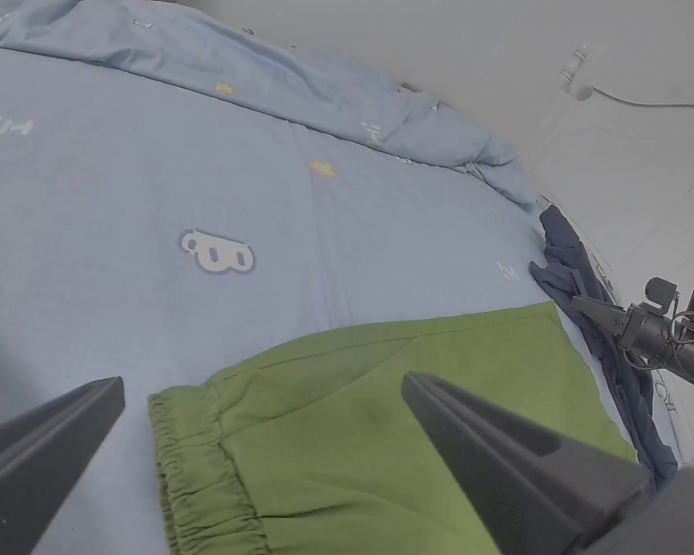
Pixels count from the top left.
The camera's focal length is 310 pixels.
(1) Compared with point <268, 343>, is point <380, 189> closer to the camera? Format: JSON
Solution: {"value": false}
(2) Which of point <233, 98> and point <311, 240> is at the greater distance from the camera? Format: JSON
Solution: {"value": "point <233, 98>"}
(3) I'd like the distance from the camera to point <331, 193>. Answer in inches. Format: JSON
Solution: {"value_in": 12.5}
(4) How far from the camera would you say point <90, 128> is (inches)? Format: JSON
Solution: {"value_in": 7.3}
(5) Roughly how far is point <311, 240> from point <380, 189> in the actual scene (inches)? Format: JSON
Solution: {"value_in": 6.8}
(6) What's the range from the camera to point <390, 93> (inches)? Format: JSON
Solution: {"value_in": 22.6}
